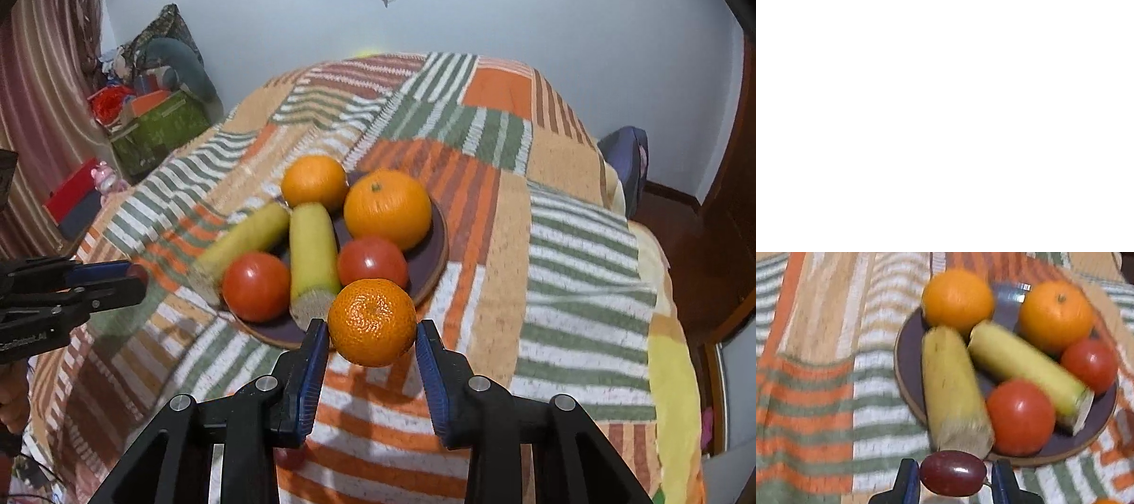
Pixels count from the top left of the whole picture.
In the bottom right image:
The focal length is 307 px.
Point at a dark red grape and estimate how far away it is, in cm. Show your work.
Pixel: (952, 473)
Edge pixels: (948, 496), (956, 450)
Span in the image = √((956 − 948)² + (496 − 450)²) = 47 px
Real span ≈ 2.0 cm
Depth = focal length × real span ÷ span in the image = 307 × 2.0 ÷ 47 = 13.1 cm
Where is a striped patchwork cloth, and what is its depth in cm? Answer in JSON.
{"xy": [767, 367], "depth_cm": 22.9}
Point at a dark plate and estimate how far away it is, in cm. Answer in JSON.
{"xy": [1103, 412], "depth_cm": 23.0}
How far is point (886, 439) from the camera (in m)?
0.211
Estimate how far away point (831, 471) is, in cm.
19.7
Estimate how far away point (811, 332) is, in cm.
26.0
